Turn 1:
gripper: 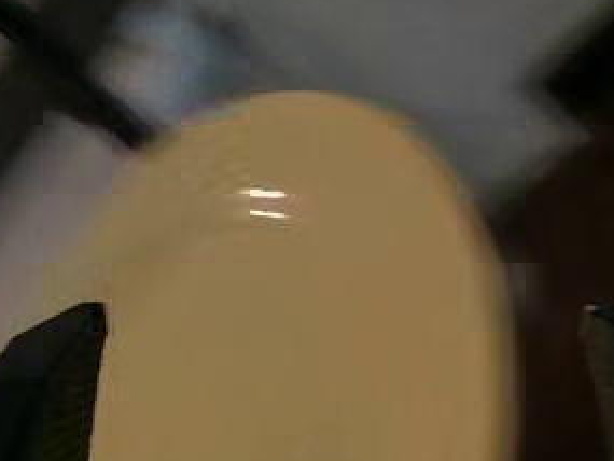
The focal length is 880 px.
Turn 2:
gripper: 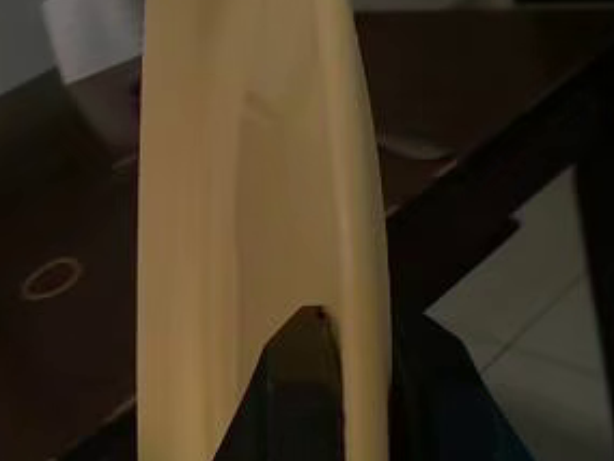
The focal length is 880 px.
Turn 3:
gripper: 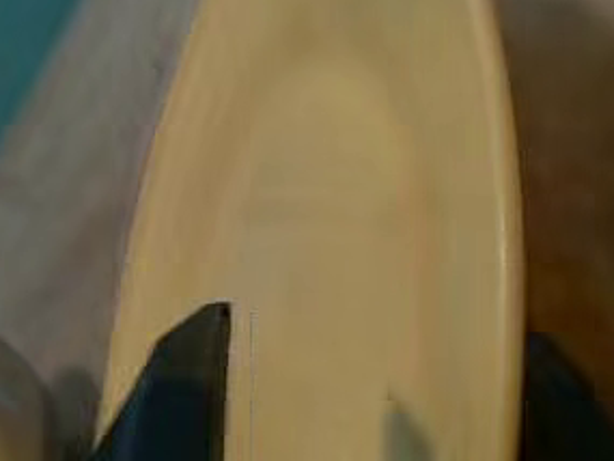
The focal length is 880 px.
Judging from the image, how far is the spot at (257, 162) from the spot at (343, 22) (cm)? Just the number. 5.5
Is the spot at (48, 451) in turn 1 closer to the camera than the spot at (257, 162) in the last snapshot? Yes
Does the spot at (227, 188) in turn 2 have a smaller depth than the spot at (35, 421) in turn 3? Yes
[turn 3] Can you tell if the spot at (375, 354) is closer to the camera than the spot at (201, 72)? Yes
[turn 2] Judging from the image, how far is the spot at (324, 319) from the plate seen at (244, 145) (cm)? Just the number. 8.6
